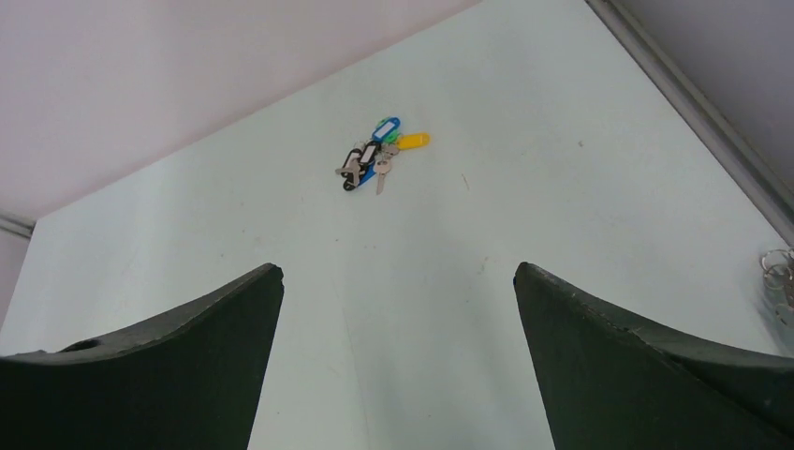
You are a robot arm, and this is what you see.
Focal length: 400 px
### How far into the scene is the key at column 384, row 164, counting from the camera?
21.8 inches

### Could you tell me how far to the left or right the key at column 384, row 164 is from the fingers?
0.9 inches to the left

